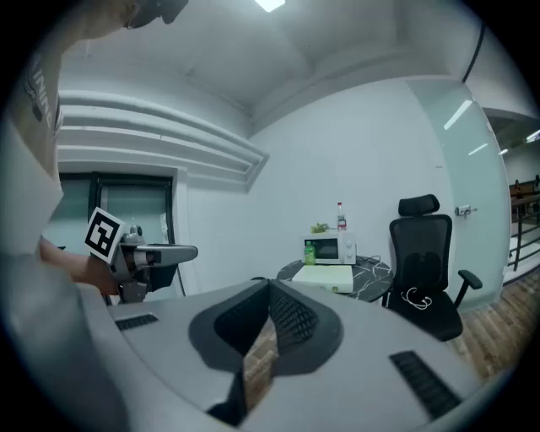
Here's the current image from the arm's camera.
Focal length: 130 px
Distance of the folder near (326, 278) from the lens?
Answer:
62.9cm
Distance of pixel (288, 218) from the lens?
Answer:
154.4cm
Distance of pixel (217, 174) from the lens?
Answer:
160.7cm
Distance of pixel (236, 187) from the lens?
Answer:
184.6cm
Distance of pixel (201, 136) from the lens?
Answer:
111.0cm
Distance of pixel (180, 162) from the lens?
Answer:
121.5cm
